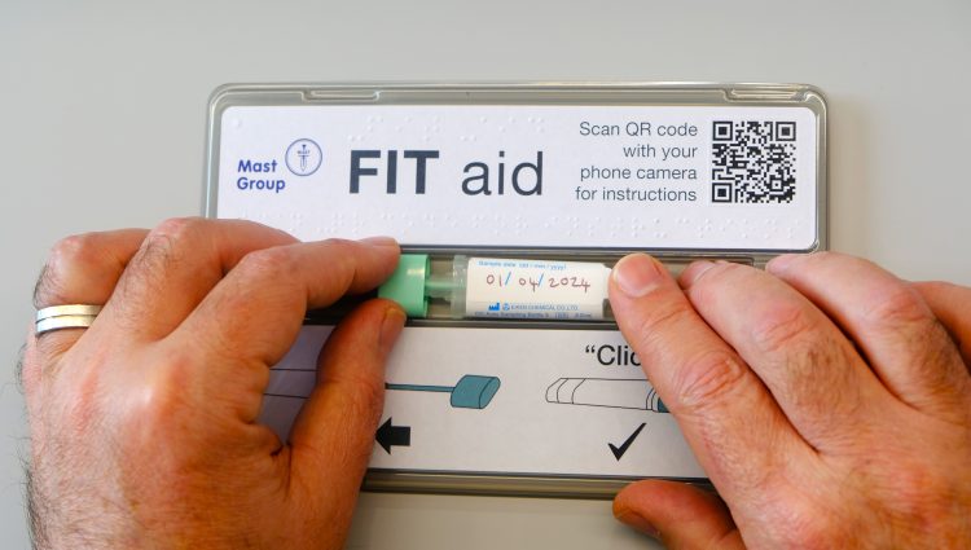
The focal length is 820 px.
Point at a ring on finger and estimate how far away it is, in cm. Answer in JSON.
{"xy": [65, 317], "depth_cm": 25.6}
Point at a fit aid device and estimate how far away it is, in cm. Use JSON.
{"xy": [517, 254], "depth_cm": 27.7}
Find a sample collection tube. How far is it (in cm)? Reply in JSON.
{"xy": [500, 287], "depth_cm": 27.0}
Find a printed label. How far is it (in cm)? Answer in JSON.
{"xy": [528, 177], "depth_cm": 28.0}
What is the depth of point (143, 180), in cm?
29.3
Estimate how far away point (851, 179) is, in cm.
27.9
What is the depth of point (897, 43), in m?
0.282
